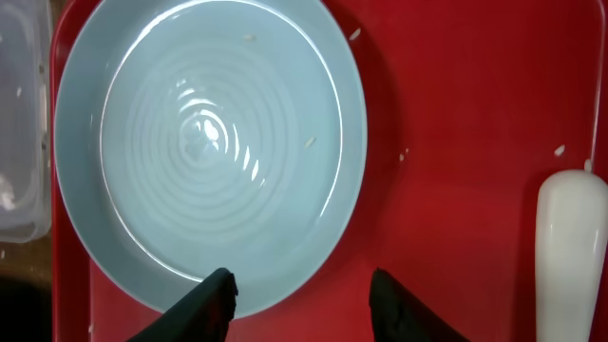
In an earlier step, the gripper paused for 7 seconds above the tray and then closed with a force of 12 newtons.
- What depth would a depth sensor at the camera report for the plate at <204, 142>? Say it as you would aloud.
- seventeen centimetres
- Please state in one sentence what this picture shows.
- The picture shows a pale plate on a red tray, with a white rounded object at the right and two dark gripper fingers at the bottom edge.
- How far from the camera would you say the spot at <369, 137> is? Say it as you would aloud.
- fifteen centimetres
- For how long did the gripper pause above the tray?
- 7 seconds
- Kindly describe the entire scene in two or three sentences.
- A pale blue-green plate with concentric rings rests on a red tray, with a few small white grains scattered about. A smooth white object with a rounded end lies at the right, and part of a clear plastic container is visible at the left. Two dark gripper fingers extend into view from the bottom.
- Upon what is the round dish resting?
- The red tray
